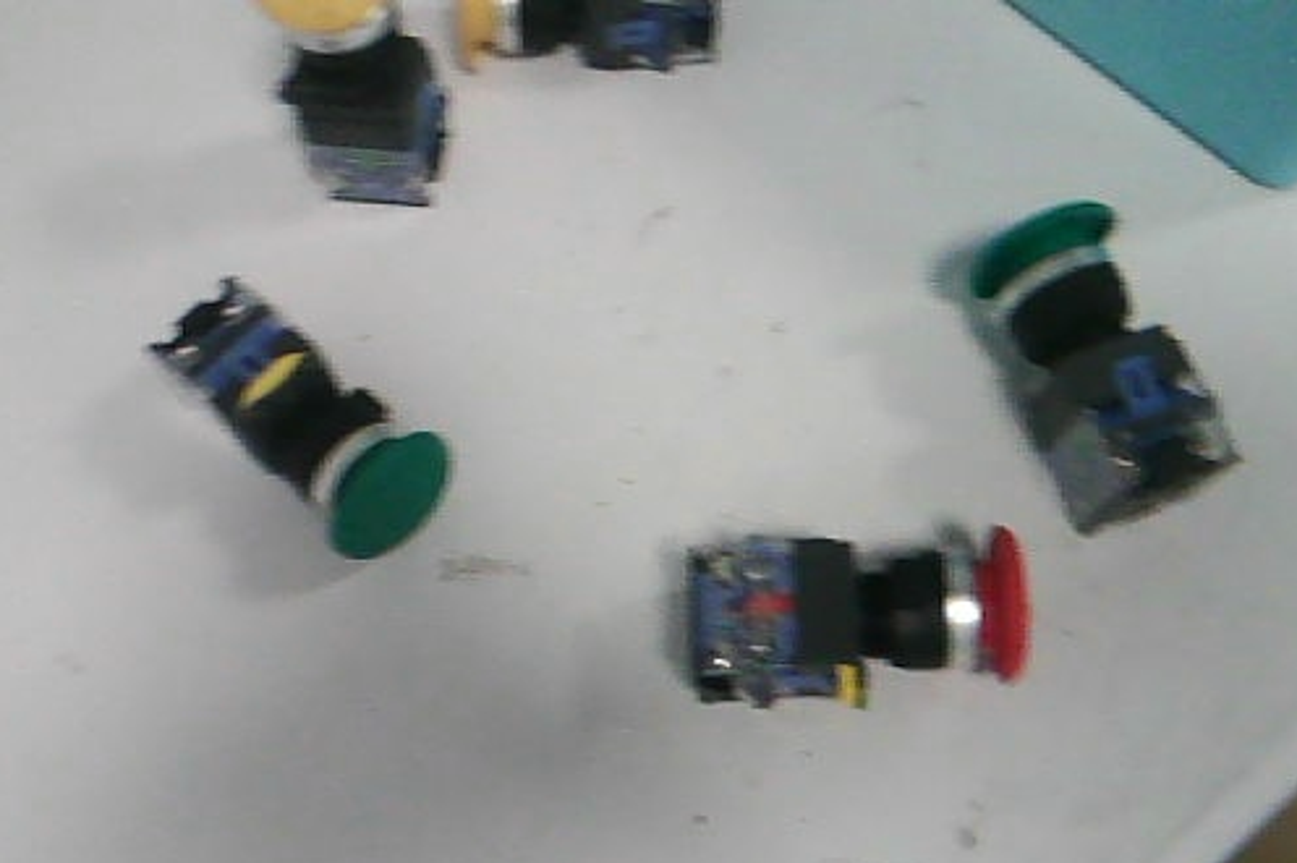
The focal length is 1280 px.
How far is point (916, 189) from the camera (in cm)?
36.7
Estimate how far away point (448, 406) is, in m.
0.353
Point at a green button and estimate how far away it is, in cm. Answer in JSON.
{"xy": [385, 495], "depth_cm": 31.7}
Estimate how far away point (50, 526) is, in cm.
34.5
